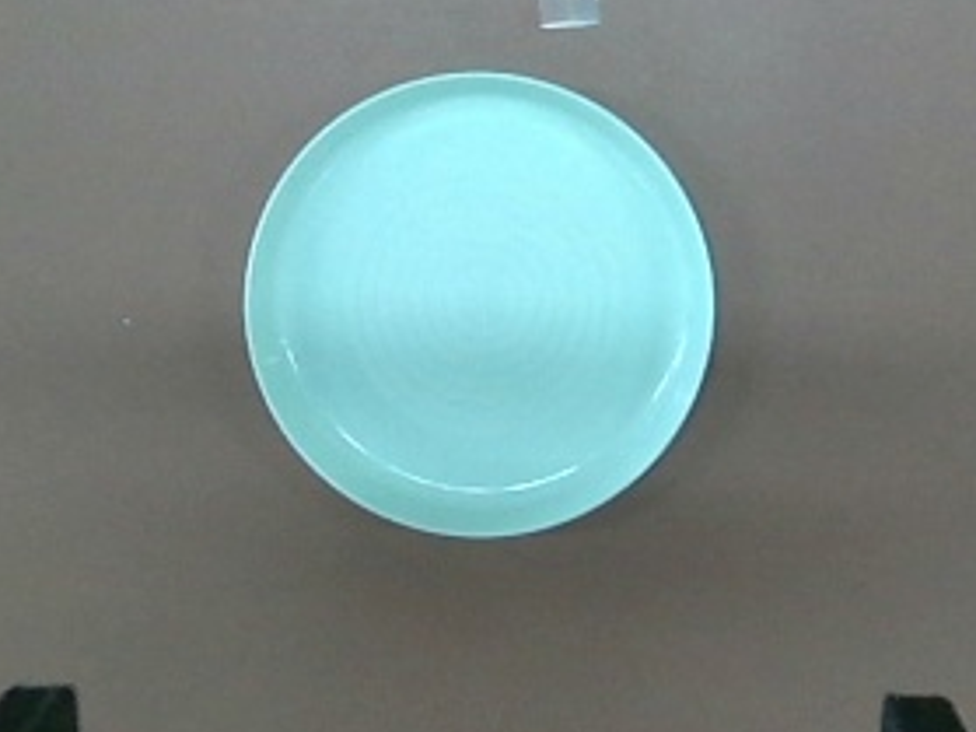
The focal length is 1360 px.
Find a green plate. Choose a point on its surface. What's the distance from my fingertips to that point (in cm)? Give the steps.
Where the fingertips would meet: at (485, 724), depth ≈ 16.4 cm
Green plate: at (477, 316), depth ≈ 55.1 cm
Forward = object depth − fingertip depth = 55.1 − 16.4 = 38.7 cm
Right of the fingertips ≈ -2.7 cm
Down from the fingertips ≈ -2.0 cm
Total distance = √(forward² + right² + down²) = √(38.7² + (-2.7)² + (-2.0)²) = 38.8 cm
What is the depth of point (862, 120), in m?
0.546
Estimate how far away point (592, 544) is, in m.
0.562
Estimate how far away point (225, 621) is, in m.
0.564
